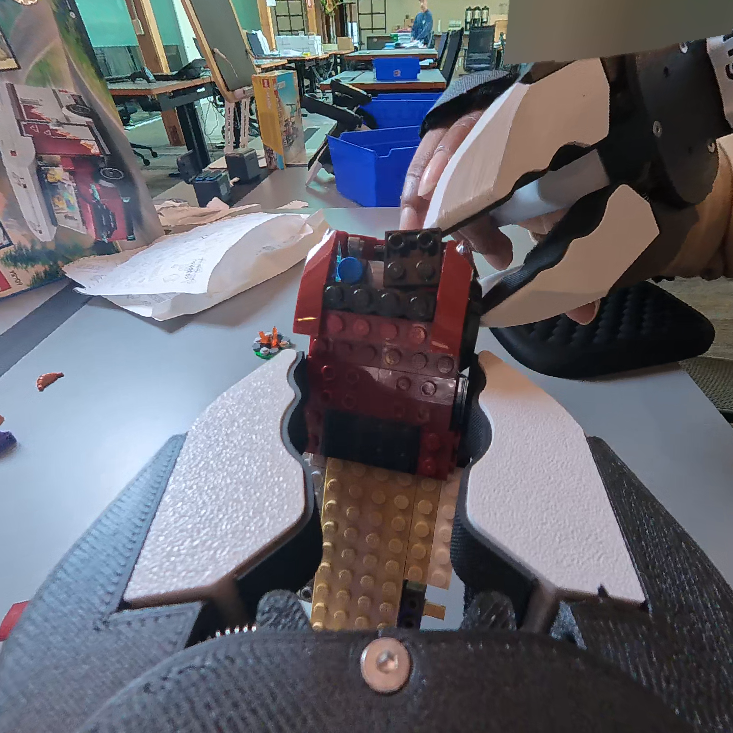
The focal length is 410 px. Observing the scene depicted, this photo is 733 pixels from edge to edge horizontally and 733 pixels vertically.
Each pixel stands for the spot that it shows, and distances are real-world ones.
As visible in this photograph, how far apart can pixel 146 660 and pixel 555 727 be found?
0.165 feet

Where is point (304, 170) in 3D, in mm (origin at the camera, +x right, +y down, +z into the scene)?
(-152, -491, 1066)

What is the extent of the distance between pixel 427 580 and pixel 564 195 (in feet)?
0.543

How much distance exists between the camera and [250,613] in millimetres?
66

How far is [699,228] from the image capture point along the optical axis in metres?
0.309

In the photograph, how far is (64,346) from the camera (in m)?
0.392

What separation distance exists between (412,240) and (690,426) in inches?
10.69

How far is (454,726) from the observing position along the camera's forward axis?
43 mm

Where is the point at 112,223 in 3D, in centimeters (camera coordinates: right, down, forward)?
(-30.8, -17.4, 52.9)

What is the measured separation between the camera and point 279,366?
11.7 centimetres

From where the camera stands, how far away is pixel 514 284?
12.7 centimetres

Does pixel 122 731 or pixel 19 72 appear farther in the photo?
pixel 19 72

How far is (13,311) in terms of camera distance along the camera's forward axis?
1.478 feet

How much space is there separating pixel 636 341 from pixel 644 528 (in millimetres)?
304

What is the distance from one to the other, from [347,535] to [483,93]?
0.169 m

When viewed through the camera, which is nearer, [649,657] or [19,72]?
[649,657]

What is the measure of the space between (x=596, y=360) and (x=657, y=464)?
0.093m

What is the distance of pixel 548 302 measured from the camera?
133 millimetres

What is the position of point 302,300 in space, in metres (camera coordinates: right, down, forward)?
(-0.018, -0.019, 0.122)

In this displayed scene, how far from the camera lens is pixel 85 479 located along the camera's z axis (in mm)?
266

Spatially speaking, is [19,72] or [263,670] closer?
[263,670]
